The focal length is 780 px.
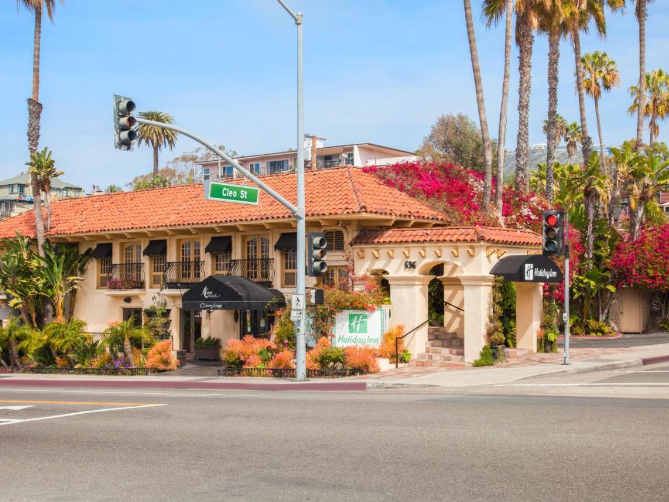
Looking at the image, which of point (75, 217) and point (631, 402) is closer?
point (631, 402)

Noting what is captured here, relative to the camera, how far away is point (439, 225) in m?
28.1

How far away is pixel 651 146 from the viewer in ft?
169

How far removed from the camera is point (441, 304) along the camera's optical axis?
27.2 meters

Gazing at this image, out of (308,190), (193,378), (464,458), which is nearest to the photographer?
(464,458)

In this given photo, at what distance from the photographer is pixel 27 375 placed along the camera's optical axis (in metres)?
28.7

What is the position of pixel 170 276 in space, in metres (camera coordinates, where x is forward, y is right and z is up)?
(30.67, -6.43, -1.02)

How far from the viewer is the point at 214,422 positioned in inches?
527

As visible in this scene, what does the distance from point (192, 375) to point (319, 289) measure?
578 centimetres

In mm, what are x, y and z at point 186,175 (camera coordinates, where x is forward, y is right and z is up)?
(77649, -14744, 7547)

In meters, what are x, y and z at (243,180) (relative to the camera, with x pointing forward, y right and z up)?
(33.71, -3.91, 3.04)

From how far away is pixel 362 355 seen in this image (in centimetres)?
2202

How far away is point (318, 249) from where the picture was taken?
20433 millimetres

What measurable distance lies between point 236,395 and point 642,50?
30282 mm

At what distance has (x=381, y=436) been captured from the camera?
11.3 m

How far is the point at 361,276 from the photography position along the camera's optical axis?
25101 mm

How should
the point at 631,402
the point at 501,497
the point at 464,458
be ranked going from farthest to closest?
the point at 631,402 > the point at 464,458 > the point at 501,497

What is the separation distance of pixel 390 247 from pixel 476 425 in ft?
42.7

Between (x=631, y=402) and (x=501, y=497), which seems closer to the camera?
(x=501, y=497)

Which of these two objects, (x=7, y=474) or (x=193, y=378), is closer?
(x=7, y=474)

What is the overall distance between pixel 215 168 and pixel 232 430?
215 ft

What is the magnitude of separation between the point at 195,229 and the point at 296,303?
33.2ft

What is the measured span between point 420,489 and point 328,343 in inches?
625
